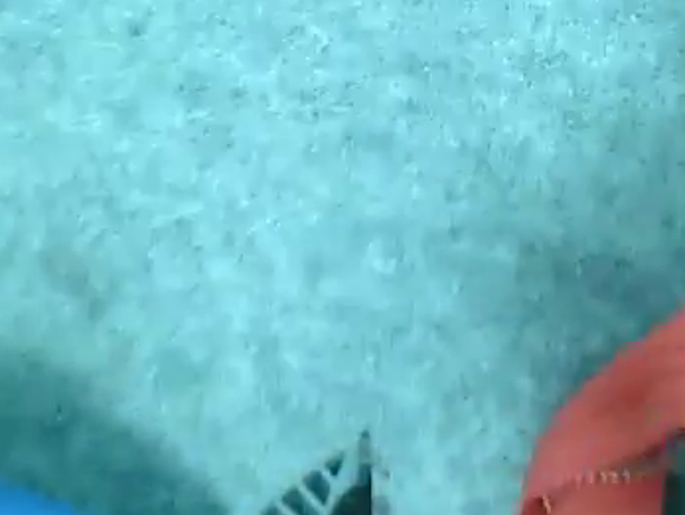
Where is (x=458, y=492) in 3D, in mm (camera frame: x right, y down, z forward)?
(27, 56, 208)

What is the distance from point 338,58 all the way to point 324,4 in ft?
0.046

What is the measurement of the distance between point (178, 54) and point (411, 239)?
2.90 inches

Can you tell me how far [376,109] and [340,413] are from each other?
0.075 meters

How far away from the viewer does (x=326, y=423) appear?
213 mm

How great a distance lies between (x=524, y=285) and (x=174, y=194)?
88mm

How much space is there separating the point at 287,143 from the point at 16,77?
0.223ft

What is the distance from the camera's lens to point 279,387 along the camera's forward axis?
0.216 meters

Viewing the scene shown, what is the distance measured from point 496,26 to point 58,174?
0.113m

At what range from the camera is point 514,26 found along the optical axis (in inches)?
8.76

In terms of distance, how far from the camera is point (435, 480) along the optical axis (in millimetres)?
209

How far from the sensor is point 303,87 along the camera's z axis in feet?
0.741

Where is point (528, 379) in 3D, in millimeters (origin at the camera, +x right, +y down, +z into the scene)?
(44, 29, 209)

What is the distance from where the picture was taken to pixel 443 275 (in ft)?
0.705

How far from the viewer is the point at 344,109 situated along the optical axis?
0.735 ft

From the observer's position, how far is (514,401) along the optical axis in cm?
20.9

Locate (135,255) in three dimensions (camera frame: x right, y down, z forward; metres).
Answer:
(-0.050, 0.000, 0.224)

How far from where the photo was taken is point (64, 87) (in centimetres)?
23.2
